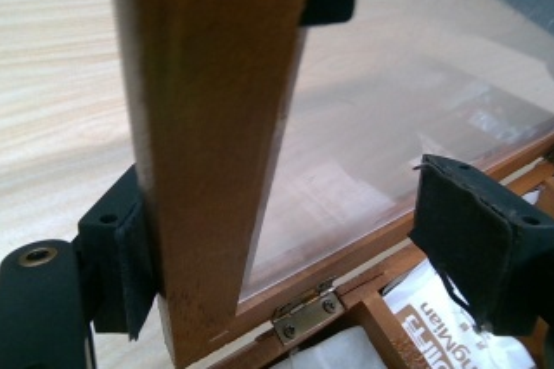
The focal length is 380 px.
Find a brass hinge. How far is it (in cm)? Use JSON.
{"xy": [315, 307], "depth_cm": 12.1}
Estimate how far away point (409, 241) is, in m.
0.146
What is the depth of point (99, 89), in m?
0.228
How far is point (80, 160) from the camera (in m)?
0.195
